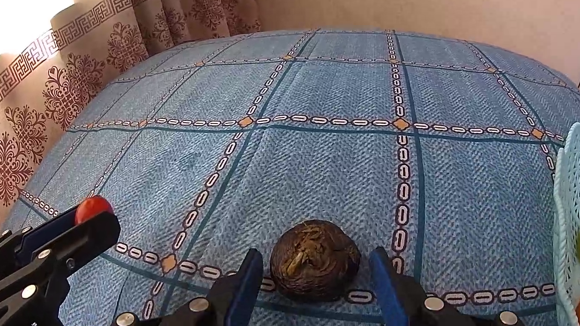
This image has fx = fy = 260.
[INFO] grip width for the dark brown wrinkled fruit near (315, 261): 3.9 centimeters
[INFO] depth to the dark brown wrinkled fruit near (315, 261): 10.6 centimeters
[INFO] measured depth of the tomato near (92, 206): 10.1 centimeters
